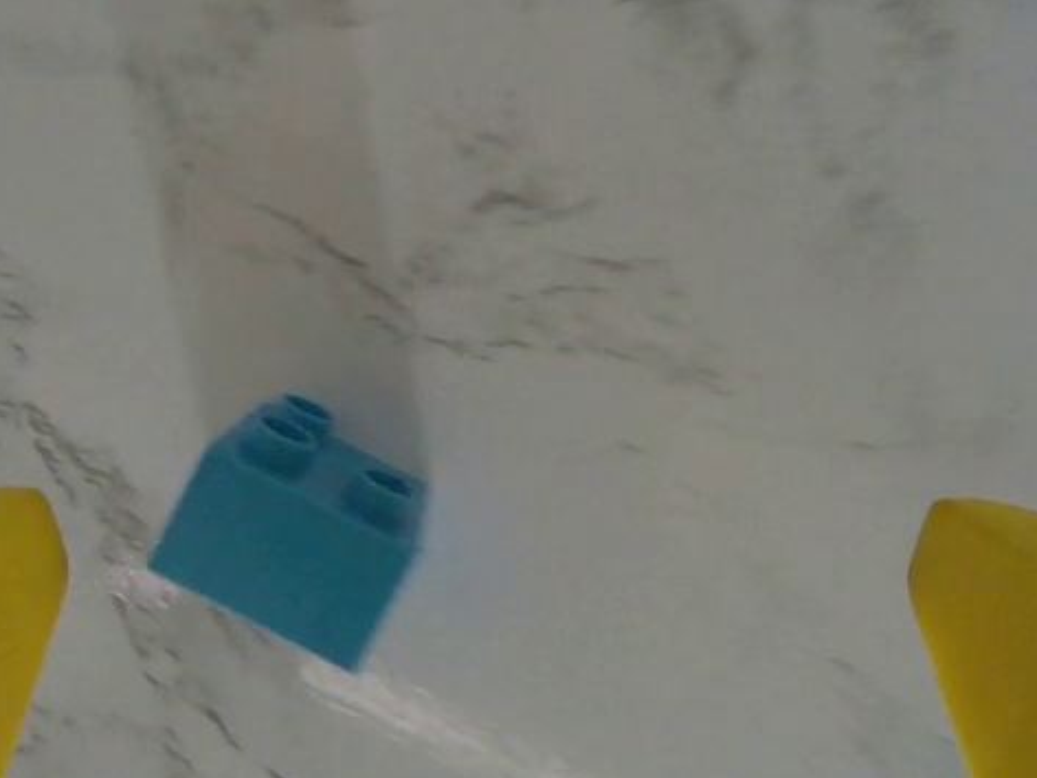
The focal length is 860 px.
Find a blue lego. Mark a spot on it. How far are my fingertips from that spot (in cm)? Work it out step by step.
Where the fingertips would meet: pixel (486, 541), depth ≈ 9.5 cm
Blue lego: pixel (293, 524), depth ≈ 11.4 cm
Forward = object depth − fingertip depth = 11.4 − 9.5 = 1.9 cm
Right of the fingertips ≈ -2.5 cm
Down from the fingertips ≈ 0.3 cm
Distance = √(forward² + right² + down²) = √(1.9² + (-2.5)² + 0.3²) = 3.2 cm
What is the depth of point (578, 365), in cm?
14.4
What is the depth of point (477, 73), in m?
0.142
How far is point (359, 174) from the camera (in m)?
0.143
